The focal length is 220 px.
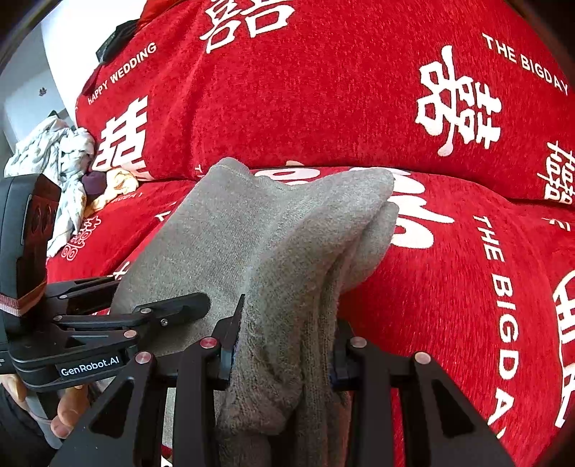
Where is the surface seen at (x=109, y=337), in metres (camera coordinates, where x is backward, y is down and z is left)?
(-0.074, 0.044, 0.082)

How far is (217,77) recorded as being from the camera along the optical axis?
344 millimetres

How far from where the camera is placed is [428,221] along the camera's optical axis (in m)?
0.250

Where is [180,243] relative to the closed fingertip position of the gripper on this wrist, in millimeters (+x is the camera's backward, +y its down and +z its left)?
(-37, -38, 83)

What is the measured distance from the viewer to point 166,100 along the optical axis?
0.417m

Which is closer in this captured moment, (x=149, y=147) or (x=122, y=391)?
(x=122, y=391)

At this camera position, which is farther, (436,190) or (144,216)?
(144,216)

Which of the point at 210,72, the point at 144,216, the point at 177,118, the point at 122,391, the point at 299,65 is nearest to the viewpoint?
the point at 122,391

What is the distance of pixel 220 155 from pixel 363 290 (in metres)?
0.414

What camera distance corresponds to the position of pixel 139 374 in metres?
0.055

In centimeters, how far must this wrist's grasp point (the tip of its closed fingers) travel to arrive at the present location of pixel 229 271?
4.9

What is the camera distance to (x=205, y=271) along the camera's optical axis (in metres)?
0.153

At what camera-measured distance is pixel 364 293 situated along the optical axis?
7.84 inches

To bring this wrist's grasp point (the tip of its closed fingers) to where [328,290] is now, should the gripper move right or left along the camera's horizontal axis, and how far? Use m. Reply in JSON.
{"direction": "right", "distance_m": 0.019}

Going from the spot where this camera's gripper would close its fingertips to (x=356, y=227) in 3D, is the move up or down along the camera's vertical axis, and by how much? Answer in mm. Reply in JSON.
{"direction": "up", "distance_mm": 45}

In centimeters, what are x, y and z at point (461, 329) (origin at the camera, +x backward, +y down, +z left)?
(-14.4, 7.8, -16.8)

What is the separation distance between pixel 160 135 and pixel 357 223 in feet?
1.876

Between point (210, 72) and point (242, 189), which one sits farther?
point (210, 72)

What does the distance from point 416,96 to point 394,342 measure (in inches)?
13.94

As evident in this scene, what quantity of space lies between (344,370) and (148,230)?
0.475 m

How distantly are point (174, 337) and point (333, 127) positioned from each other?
14.74 inches

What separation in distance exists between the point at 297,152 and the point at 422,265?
308 millimetres

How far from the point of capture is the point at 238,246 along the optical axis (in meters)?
0.167

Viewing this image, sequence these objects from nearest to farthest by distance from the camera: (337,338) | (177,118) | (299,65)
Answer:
(337,338) → (299,65) → (177,118)

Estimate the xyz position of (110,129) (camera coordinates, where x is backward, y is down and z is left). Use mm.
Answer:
(-536, -421, 625)

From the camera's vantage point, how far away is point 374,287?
202 mm

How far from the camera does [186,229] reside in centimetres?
17.6
